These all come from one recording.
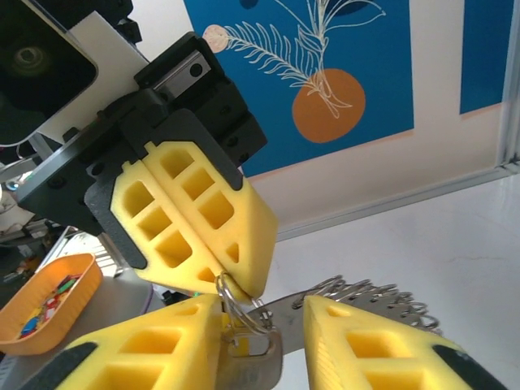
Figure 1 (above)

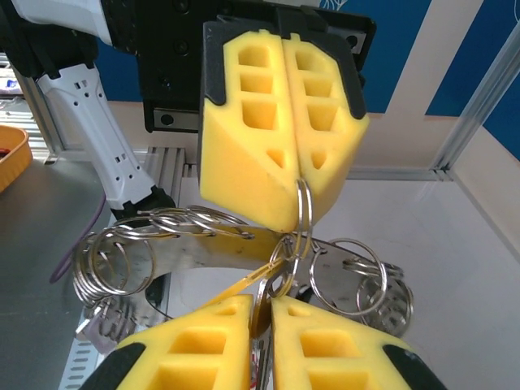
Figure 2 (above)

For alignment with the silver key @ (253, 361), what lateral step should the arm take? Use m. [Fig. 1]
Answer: Left 0.003 meters
